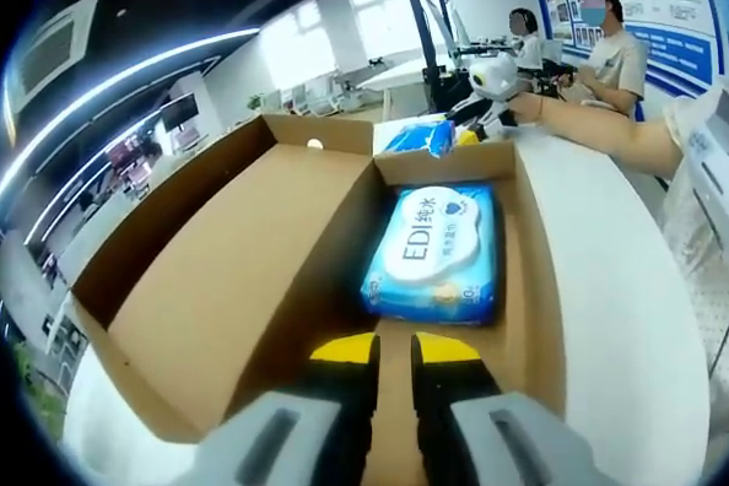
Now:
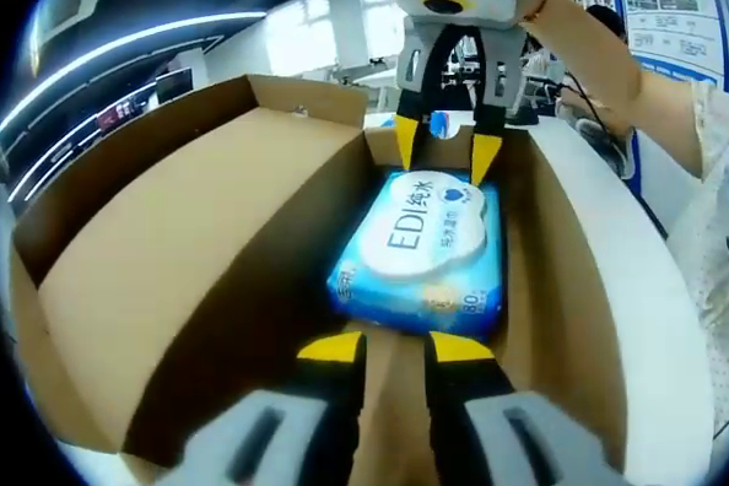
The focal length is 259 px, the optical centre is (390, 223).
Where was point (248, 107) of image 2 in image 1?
[269, 145]
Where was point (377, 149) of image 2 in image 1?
[387, 172]
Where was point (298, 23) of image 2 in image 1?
[293, 34]
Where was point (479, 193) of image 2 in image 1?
[473, 204]
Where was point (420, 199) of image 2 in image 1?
[426, 215]
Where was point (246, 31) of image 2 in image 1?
[241, 48]
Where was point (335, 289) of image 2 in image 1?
[367, 295]
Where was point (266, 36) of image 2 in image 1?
[263, 50]
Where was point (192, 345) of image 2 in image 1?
[266, 349]
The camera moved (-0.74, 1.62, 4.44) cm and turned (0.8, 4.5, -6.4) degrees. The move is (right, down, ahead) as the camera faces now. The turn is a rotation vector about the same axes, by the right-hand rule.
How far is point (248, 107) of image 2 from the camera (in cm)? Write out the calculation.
Same point in image 1: (269, 145)
Lens distortion: too large to triangulate
Depth by eye ≈ 24.0 cm
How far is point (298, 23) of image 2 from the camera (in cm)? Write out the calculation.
Same point in image 1: (293, 34)
Lens distortion: too large to triangulate
Depth by eye ≈ 345.4 cm
